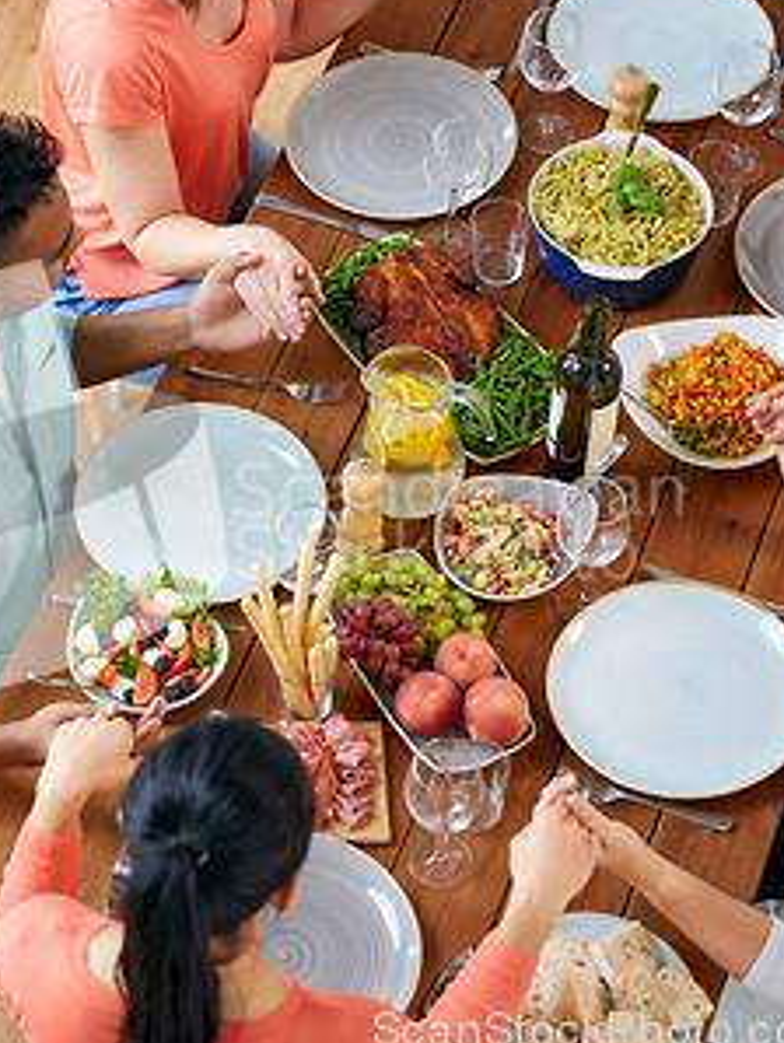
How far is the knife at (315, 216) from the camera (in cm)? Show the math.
Opposite edges: (255, 198), (388, 237)
Real span parallel to the image plane: about 21.2 cm
Apparent span = sqrt((388 - 255)^2 + (237 - 198)^2) = 139 px
Focal length: about 1490 px
Depth = focal length * real span / apparent span = 1490 * 21.2 / 139 = 227.3 cm
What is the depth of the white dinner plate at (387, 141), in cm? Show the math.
Opposite edges: (285, 136), (517, 136)
Real span parallel to the image plane: about 37.0 cm
Apparent span = 517 - 285 = 232 px
Depth = focal length * real span / apparent span = 1490 * 37.0 / 232 = 237.6 cm
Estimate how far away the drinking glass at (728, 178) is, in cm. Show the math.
Opposite edges: (723, 140), (723, 227)
Real span parallel to the image plane: about 13.3 cm
Apparent span = 227 - 140 = 87 px
Depth = focal length * real span / apparent span = 1490 * 13.3 / 87 = 227.8 cm
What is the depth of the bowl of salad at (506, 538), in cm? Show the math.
Opposite edges: (434, 530), (594, 530)
Real span parallel to the image plane: about 20.9 cm
Apparent span = 594 - 434 = 160 px
Depth = focal length * real span / apparent span = 1490 * 20.9 / 160 = 194.6 cm
